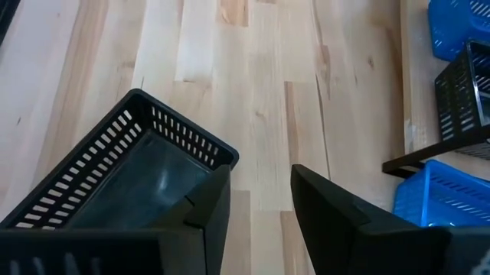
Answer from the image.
Input: To avoid a collision with the black basket at (463, 79), should the gripper sidestep left or right?
Output: left
Input: If the camera-carrying gripper advances 20 centimetres, do the fingertips stop short of the point even with the blue basket at (442, 195)?
Output: no
Input: Without moving the blue basket at (442, 195), would the gripper need to be moved left to get in line with it?
Output: no
Input: Picture-wise, does getting the blue basket at (442, 195) to the black basket at (463, 79) require moving it down or up?
Output: up
Input: Would the gripper fingertips overshoot the black basket at (463, 79) given a forward move of 30 centimetres?
Output: yes
